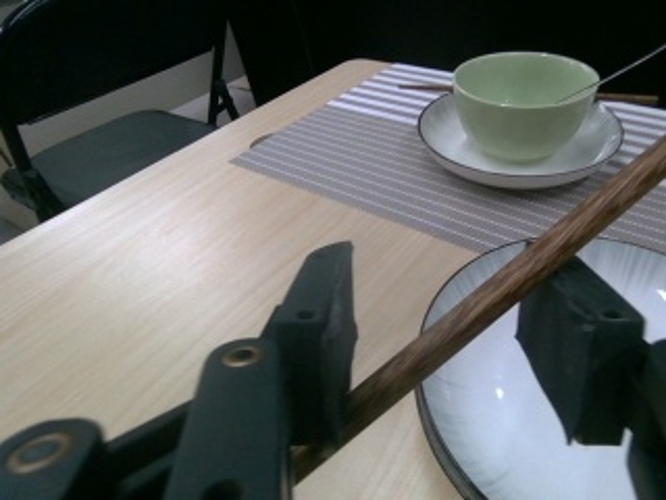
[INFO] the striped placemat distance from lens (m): 0.449
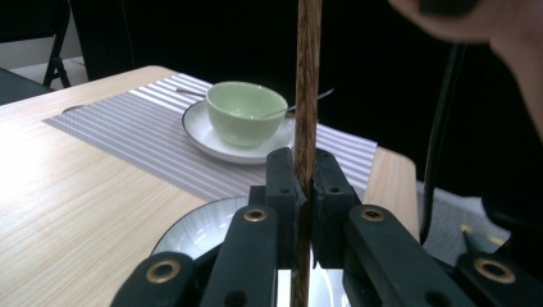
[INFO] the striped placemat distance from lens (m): 0.423
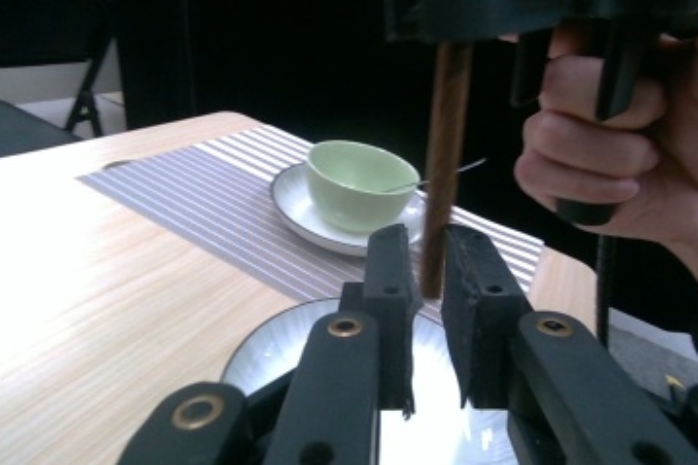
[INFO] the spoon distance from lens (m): 0.461
